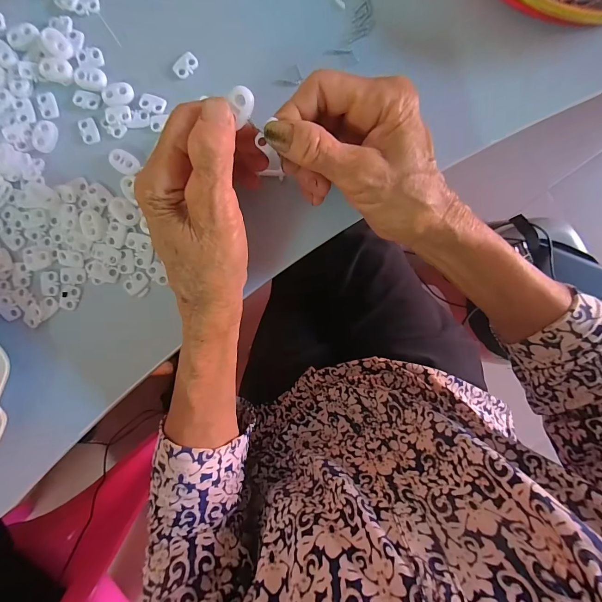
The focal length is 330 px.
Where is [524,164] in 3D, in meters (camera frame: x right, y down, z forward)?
(0.678, -0.416, 1.007)

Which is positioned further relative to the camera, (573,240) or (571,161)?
(571,161)

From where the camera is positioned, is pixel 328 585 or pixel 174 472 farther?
pixel 174 472

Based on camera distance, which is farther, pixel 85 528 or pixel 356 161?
pixel 85 528

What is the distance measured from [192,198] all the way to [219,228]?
0.067 ft

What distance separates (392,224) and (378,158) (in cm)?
3.8

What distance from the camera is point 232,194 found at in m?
0.176

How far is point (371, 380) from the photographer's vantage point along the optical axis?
355 millimetres

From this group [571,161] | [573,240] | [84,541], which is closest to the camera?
[84,541]

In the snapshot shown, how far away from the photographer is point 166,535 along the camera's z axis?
0.810 ft

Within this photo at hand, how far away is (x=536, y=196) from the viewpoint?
1029 mm

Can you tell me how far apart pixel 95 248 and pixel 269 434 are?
0.800 ft

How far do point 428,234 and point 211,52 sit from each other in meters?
0.207

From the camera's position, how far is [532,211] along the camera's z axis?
105.1 centimetres

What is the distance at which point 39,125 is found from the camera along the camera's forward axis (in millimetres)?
238

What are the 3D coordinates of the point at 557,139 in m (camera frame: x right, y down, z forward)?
(0.977, -0.614, 1.259)

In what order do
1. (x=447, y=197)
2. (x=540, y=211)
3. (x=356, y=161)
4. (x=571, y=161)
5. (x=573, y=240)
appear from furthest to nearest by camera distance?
(x=571, y=161) → (x=540, y=211) → (x=573, y=240) → (x=447, y=197) → (x=356, y=161)

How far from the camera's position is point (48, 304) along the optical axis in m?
0.247

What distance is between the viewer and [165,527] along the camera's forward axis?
0.810 feet

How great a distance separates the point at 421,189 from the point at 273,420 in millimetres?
281

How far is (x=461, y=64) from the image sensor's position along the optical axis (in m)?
0.240

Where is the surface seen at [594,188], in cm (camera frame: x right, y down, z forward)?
(132.6, -50.6, 149.5)

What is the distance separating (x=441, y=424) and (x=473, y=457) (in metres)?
0.039
